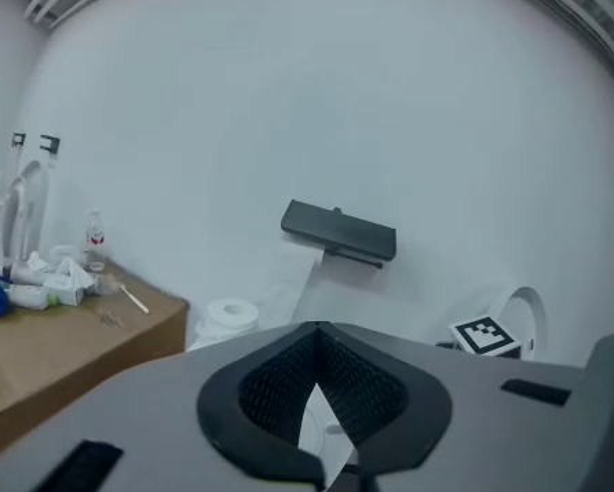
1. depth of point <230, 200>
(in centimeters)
57.9 centimeters.
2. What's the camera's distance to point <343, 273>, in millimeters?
577 millimeters.
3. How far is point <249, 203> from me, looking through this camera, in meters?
0.573 meters.
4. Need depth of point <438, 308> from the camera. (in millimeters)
568 millimeters.
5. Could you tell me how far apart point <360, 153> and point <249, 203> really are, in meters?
0.338 meters.
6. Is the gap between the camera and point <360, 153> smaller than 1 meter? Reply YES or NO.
YES.
